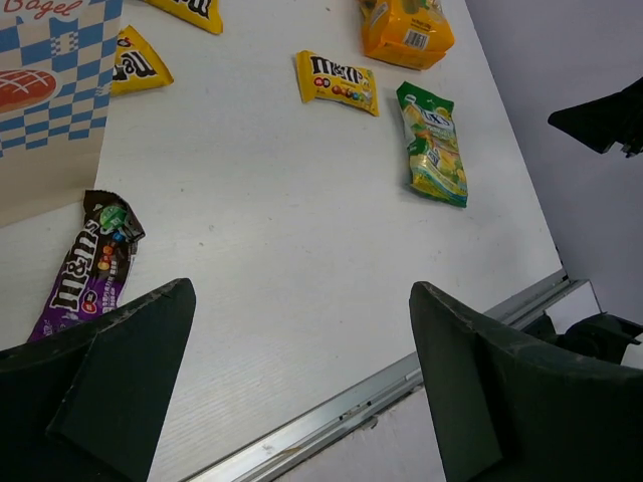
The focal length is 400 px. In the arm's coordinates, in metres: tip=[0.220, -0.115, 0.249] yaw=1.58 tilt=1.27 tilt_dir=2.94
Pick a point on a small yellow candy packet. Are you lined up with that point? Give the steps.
Small yellow candy packet: at (206, 17)
Going straight down, the gripper lands at: (157, 337)
Offset right in the image ≈ 0.003 m
Offset up in the image ≈ 0.336 m
Image right, in the arm's axes = (cos(yaw), sin(yaw)) = (cos(1.58), sin(1.58)) = (-0.009, 1.000)
Image up, in the arm's axes = (-sin(yaw), cos(yaw)) = (-1.000, -0.009)
Move = offset right · image right + offset up · image up = 0.003 · (-0.009, 1.000) + 0.336 · (-1.000, -0.009) = (-0.336, 0.000) m
Goal = tip + move = (0.220, -0.115) + (-0.336, 0.000) = (-0.116, -0.115) m
Length of the move = √((-0.336)² + 0.000²) = 0.336 m
Lined up (within 0.02 m)? 0.336 ≥ 0.02, so no
